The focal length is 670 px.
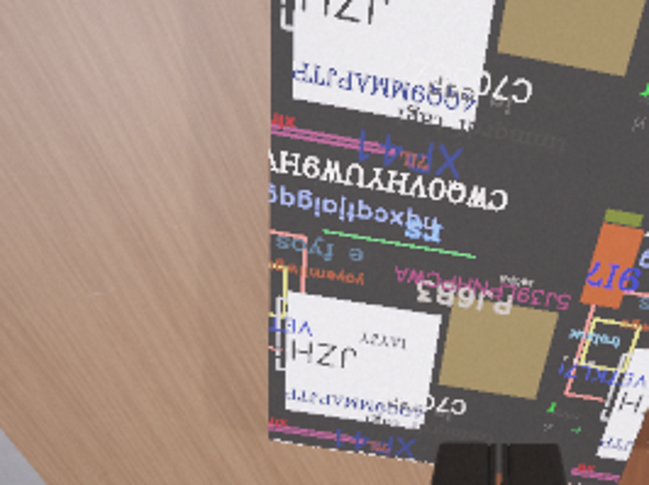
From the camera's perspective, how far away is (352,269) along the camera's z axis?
0.241 metres

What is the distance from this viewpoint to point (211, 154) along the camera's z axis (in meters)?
0.265

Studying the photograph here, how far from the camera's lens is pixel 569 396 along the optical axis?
0.804 feet

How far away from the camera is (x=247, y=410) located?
1.067 ft

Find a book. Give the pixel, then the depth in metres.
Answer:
(501, 145), 0.205 metres

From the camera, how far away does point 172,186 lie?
0.276 m

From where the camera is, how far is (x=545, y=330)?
0.234 m

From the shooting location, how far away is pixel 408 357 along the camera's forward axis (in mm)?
254

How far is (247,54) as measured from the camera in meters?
0.243
